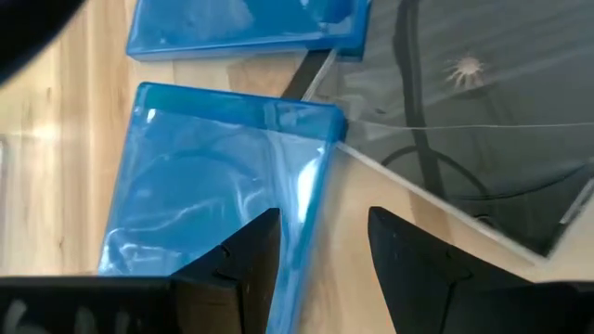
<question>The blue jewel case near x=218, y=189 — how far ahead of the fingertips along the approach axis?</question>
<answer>about 5.0 centimetres</answer>
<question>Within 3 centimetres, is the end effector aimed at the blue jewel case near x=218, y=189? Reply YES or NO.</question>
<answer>NO</answer>
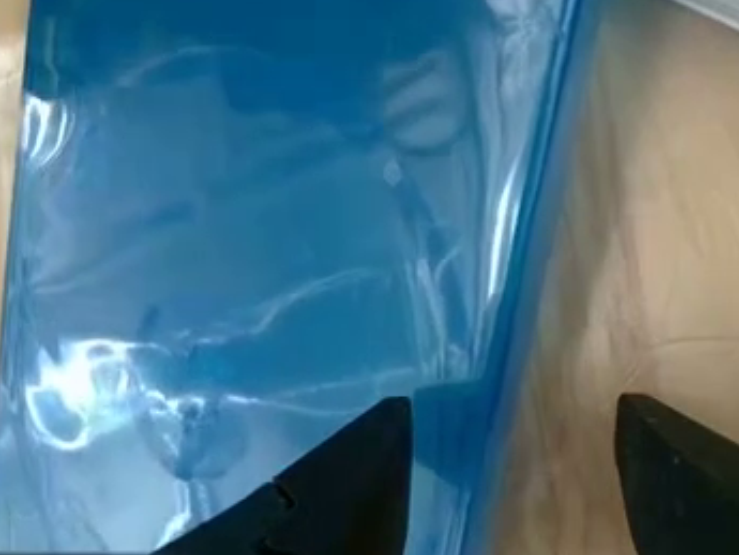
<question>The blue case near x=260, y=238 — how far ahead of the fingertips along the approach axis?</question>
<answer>about 3.9 centimetres</answer>
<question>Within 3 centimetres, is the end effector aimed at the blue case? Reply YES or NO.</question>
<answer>NO</answer>
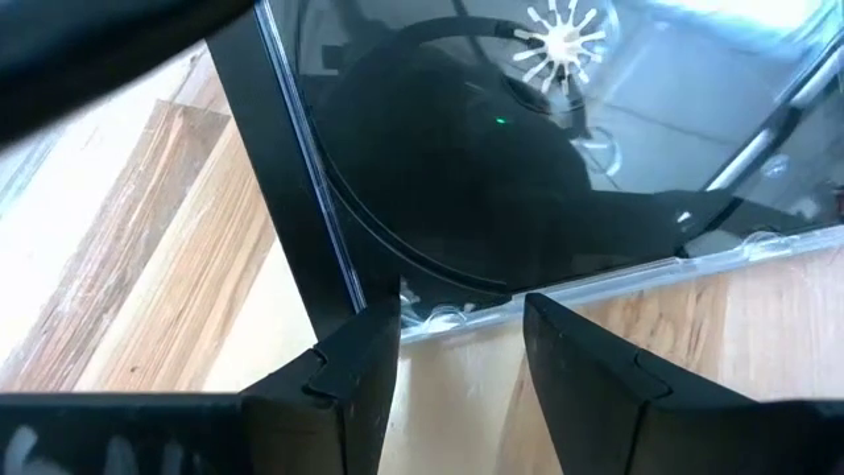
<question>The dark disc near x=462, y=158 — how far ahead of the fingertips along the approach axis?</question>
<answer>about 2.0 centimetres</answer>
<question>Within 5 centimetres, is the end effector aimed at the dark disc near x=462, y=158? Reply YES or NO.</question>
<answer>YES</answer>
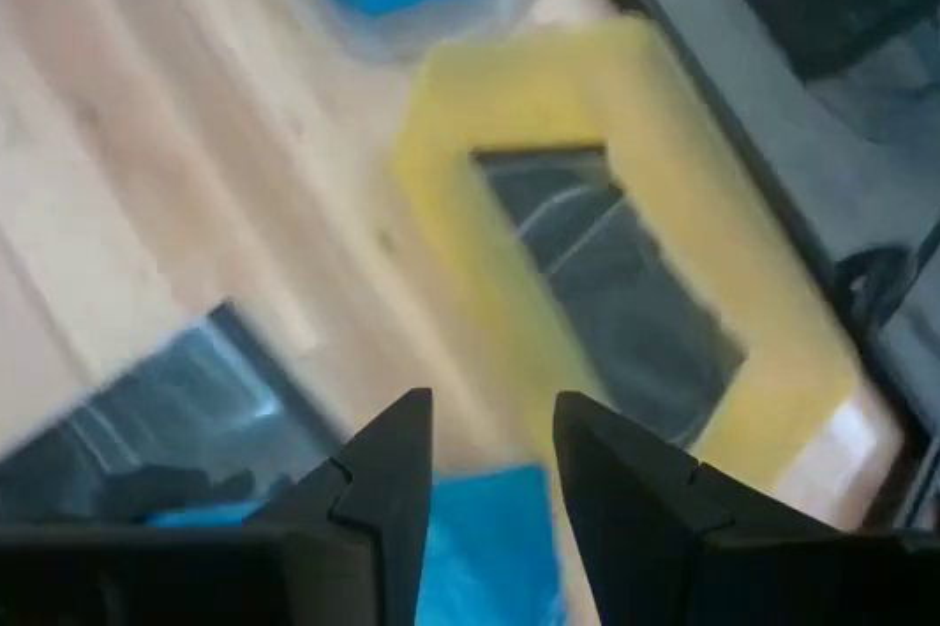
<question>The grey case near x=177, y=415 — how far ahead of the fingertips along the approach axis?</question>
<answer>about 10.6 centimetres</answer>
